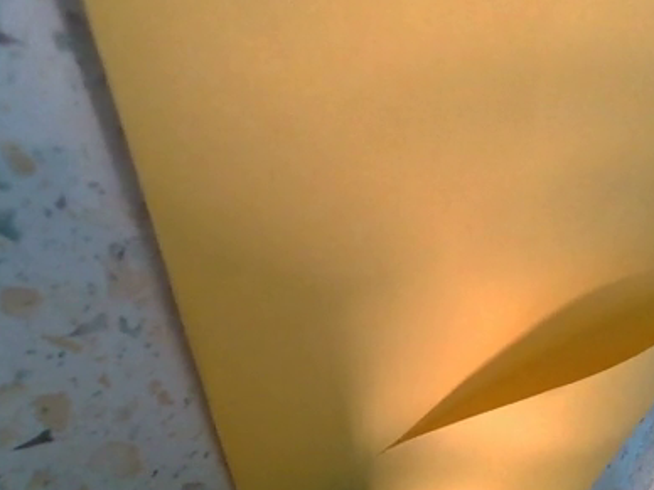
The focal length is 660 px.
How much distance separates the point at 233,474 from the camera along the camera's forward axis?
0.073m

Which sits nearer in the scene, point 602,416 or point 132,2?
point 132,2

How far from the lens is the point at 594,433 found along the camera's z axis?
126 millimetres

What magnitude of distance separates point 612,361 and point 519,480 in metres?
0.028

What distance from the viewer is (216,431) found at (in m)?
0.070

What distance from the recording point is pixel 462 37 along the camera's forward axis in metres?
0.071

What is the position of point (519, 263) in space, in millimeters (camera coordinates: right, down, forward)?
(27, 3, 91)

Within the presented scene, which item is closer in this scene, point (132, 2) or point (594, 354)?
point (132, 2)

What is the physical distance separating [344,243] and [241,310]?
0.013 meters

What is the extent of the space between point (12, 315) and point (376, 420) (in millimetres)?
47

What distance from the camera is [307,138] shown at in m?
0.064

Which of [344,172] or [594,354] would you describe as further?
[594,354]

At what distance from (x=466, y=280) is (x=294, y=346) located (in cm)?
2.6

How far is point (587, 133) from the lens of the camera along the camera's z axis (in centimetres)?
9.0

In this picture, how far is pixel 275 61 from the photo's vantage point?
5.9cm

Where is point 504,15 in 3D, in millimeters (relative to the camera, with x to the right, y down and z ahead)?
(20, -25, 73)

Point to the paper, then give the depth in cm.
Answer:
[434, 152], 7.4 cm

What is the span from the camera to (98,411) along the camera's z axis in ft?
0.201
